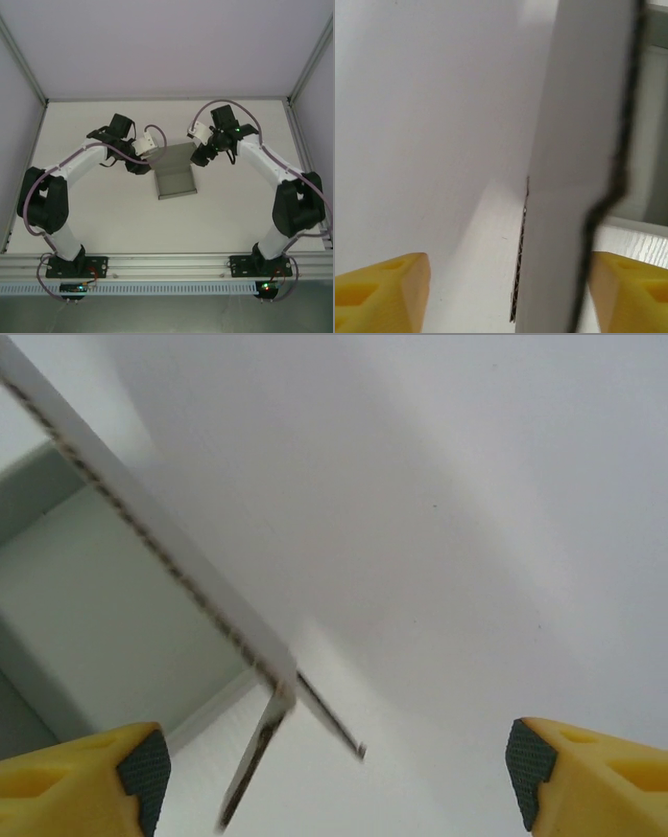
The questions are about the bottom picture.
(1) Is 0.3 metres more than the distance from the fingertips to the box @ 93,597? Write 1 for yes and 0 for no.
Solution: 1
